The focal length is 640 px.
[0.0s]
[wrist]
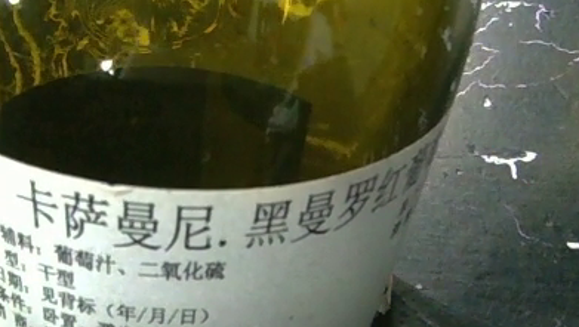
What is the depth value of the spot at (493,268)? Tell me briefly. Around 22.4cm.
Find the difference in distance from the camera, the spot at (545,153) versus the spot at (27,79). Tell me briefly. 15.6cm.
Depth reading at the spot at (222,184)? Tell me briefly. The spot at (222,184) sits about 6.1cm away.
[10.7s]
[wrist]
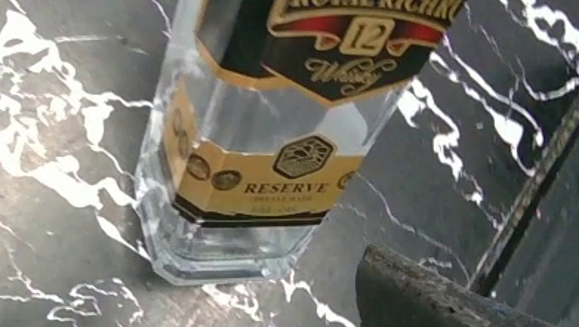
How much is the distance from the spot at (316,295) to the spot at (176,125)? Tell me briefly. Close to 12.7cm.
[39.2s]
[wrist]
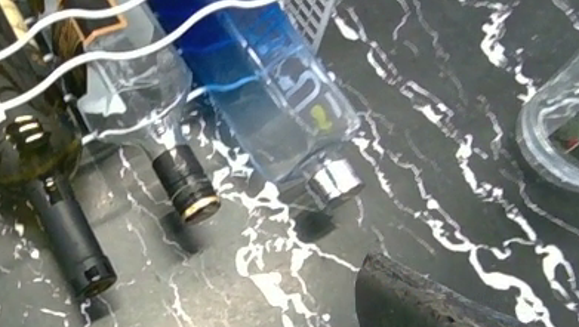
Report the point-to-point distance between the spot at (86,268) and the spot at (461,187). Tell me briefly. approx 29.1cm
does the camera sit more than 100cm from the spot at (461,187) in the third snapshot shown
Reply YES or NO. NO
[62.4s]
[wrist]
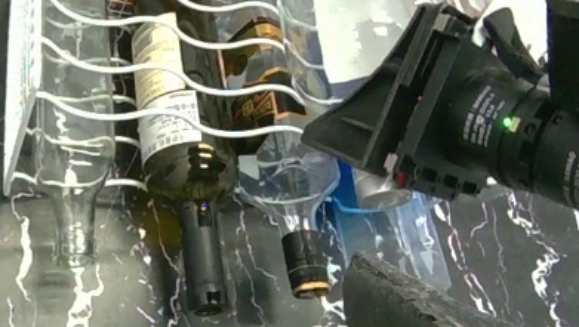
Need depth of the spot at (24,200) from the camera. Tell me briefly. 45.6cm, roughly.
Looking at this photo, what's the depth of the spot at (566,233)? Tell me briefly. Somewhere near 75.1cm.
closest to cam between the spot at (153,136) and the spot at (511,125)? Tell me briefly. That's the spot at (511,125).
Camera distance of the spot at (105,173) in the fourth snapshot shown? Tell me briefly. It's 48.0cm away.
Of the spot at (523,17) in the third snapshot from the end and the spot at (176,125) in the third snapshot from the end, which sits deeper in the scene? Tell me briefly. Probably the spot at (523,17) in the third snapshot from the end.
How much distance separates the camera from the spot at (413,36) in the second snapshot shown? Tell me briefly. Around 17.7cm.
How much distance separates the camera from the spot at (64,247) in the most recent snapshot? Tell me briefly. About 42.0cm from the camera.
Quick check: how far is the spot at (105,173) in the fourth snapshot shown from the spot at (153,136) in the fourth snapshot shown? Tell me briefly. Approximately 4.9cm.
